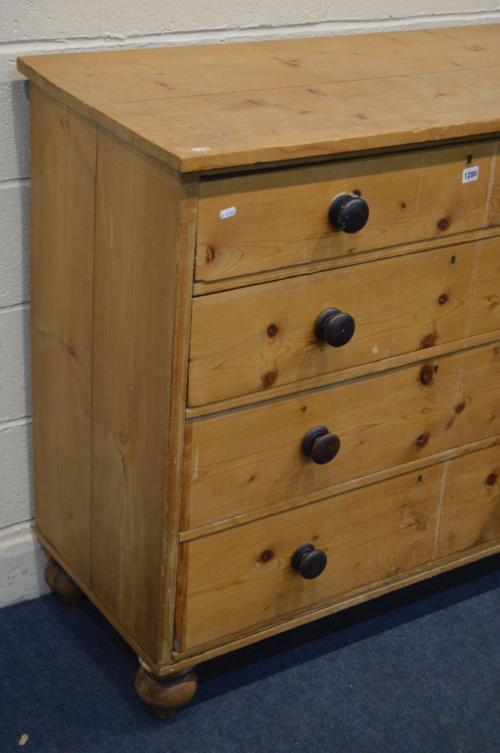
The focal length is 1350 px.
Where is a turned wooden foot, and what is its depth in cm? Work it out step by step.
Pixel: (165, 691)
Opposite edges: (137, 691), (196, 690)
Span in the image = sqrt((196 - 137)**2 + (691 - 690)**2) = 59 px
Actual span ~ 10.5 cm
Distance = focal length * actual span / span in the image = 1350 * 10.5 / 59 = 240.3 cm
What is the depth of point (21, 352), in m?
2.57
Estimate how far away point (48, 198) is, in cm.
235.7
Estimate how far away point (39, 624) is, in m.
2.68
